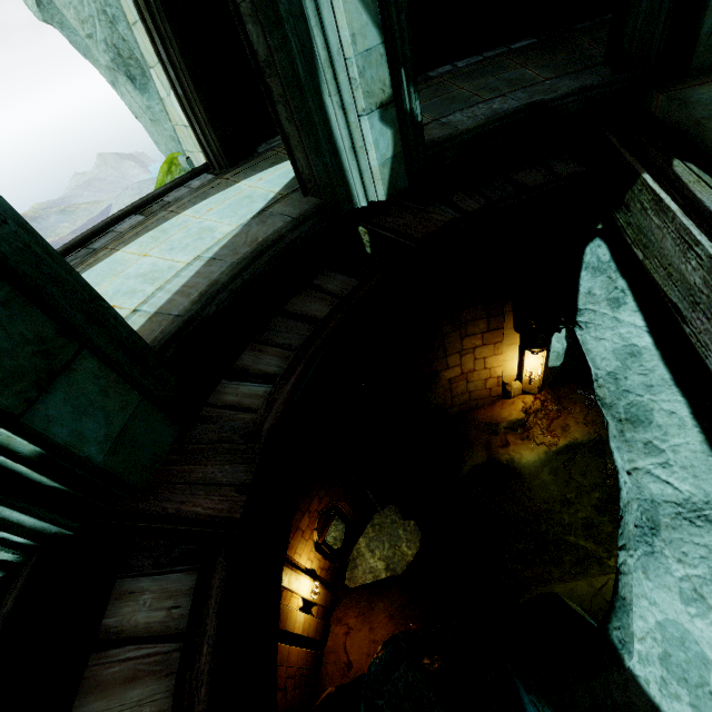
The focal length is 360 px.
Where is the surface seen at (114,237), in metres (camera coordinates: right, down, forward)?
(-3.39, -1.66, 4.99)

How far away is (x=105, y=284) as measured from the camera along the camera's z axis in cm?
393

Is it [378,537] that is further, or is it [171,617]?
[378,537]

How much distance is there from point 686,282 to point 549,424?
10.4 m

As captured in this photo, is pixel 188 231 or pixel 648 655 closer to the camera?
pixel 648 655

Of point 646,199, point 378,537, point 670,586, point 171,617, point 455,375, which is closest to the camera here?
point 171,617

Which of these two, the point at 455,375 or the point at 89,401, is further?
the point at 455,375

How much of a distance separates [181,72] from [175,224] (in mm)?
2077

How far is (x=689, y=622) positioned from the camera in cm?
238

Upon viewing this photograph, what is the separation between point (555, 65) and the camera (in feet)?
15.5

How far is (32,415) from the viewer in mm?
1462

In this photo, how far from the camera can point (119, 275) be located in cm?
399

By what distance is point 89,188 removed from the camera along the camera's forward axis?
2894 inches

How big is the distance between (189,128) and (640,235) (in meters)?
6.37

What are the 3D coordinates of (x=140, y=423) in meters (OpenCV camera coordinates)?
(-1.17, 0.37, 1.93)

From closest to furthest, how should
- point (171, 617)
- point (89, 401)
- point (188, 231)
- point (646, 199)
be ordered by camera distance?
point (89, 401)
point (171, 617)
point (646, 199)
point (188, 231)

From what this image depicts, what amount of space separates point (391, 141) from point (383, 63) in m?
0.56

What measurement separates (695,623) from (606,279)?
338 cm

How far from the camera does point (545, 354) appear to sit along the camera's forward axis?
10.4m

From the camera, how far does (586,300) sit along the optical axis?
14.6 feet

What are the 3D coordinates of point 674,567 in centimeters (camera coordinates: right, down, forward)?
(230, 153, 257)

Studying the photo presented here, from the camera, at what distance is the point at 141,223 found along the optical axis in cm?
509

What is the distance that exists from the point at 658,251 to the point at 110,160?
103 m
